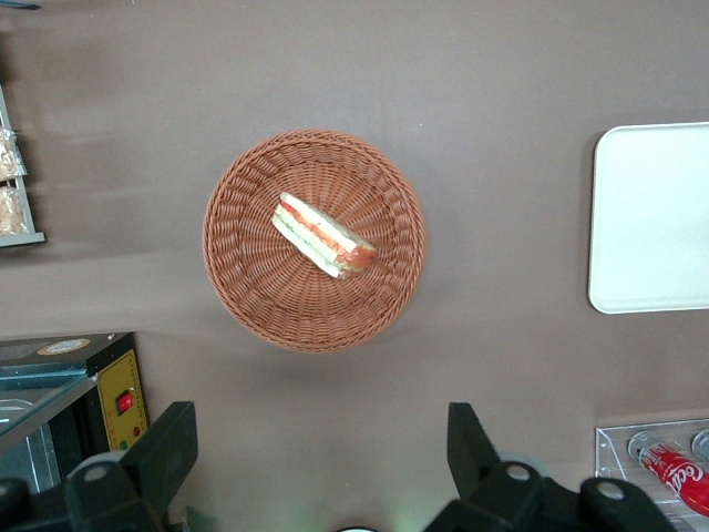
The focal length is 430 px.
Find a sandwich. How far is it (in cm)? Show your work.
Position in the image: (324, 235)
Edge pixels: (308, 256), (332, 219)
Apparent span = √((332 − 308)² + (256 − 219)²) = 44 px
Physical span ≈ 5.3 cm
Depth = focal length × physical span / apparent span = 430 × 5.3 / 44 = 51.8 cm
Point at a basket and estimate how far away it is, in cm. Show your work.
Position in the image: (238, 277)
Edge pixels: (223, 175), (406, 306)
Apparent span = √((406 − 223)² + (306 − 175)²) = 225 px
Physical span ≈ 29.0 cm
Depth = focal length × physical span / apparent span = 430 × 29.0 / 225 = 55.4 cm
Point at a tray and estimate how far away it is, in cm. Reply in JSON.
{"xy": [654, 222], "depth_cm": 61.1}
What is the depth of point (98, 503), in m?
0.093
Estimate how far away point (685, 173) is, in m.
0.600
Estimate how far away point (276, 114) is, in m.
0.584
